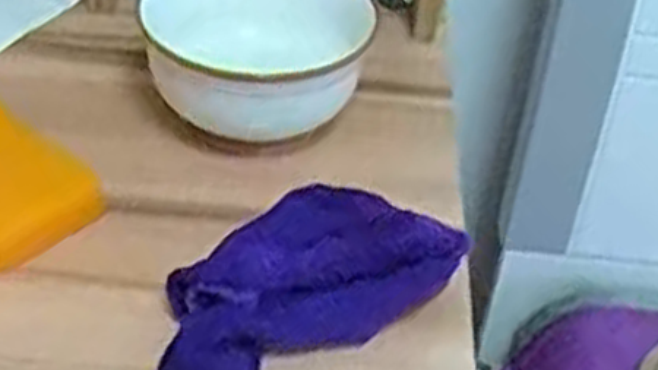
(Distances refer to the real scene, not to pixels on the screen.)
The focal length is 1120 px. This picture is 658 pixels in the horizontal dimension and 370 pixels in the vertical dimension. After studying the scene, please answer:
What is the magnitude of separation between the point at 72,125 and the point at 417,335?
23.3 cm

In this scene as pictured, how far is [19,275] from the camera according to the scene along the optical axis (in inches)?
21.29

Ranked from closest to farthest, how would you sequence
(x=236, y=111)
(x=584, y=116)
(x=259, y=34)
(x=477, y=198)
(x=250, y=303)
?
(x=250, y=303) < (x=236, y=111) < (x=259, y=34) < (x=584, y=116) < (x=477, y=198)

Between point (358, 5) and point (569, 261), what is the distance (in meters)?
0.348

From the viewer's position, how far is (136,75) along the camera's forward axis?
66.9cm

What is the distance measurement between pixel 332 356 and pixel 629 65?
0.409 meters

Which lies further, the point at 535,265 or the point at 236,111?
the point at 535,265

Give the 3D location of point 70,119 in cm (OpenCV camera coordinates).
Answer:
(-14.6, -3.7, 62.9)

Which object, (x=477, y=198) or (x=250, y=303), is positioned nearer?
(x=250, y=303)

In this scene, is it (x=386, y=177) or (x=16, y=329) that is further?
(x=386, y=177)

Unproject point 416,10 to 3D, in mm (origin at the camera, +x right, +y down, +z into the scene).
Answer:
(55, -111, 720)

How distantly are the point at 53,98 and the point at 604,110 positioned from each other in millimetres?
417

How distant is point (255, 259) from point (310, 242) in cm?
2.6

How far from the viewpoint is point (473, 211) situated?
1.027 m

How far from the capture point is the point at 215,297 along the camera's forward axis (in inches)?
19.61

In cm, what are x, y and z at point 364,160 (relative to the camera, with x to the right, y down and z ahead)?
(2.0, -1.4, 64.1)

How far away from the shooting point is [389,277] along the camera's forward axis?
0.516 metres

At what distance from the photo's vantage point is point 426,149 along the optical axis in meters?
0.655

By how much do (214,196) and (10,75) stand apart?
0.151 m

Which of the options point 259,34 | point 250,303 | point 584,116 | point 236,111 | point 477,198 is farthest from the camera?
point 477,198

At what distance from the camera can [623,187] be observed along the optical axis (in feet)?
2.909

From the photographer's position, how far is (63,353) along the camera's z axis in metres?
0.500

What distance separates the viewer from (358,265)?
0.510 m
